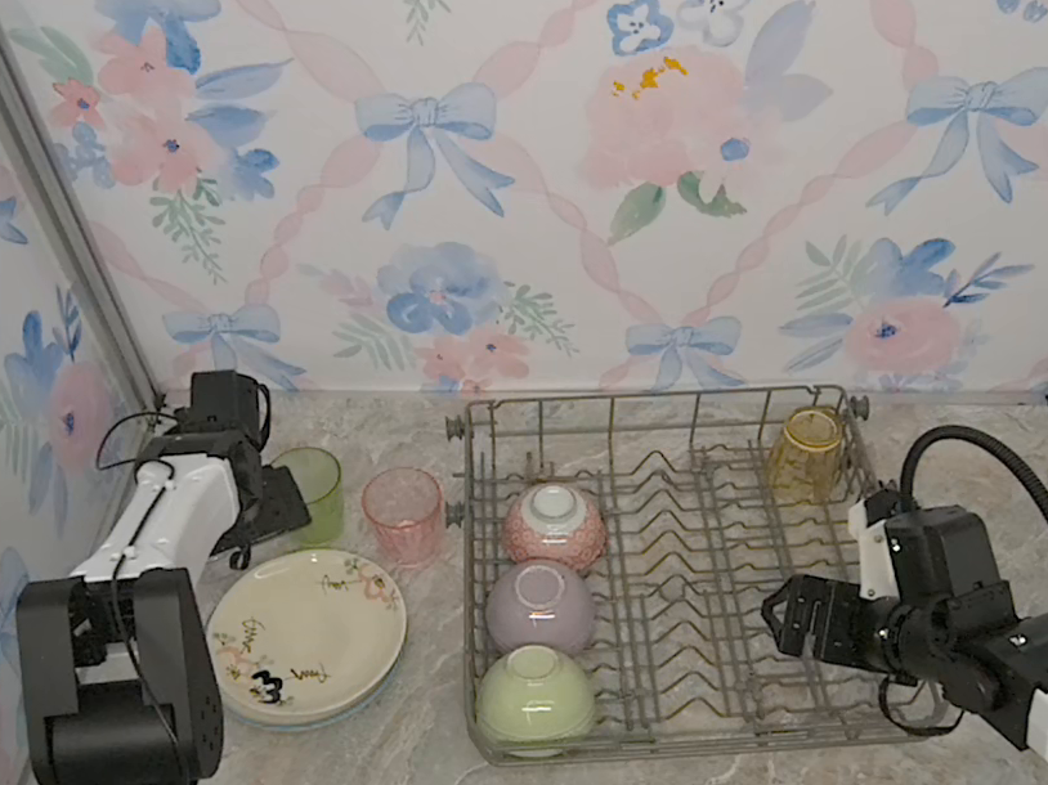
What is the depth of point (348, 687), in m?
0.922
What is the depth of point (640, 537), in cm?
109.2
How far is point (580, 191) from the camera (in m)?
1.043
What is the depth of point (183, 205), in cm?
105.6
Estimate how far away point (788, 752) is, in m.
0.935
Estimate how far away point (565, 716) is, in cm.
88.8
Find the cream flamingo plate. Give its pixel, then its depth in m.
(290, 635), 0.979 m
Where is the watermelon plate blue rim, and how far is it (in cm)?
(339, 721), 91.5 cm
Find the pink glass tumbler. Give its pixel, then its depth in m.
(401, 505), 1.039 m
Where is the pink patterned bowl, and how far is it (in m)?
(547, 521), 1.036 m
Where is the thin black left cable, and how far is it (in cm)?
(131, 424), 82.9 cm
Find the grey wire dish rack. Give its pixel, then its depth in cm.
(702, 496), 113.8 cm
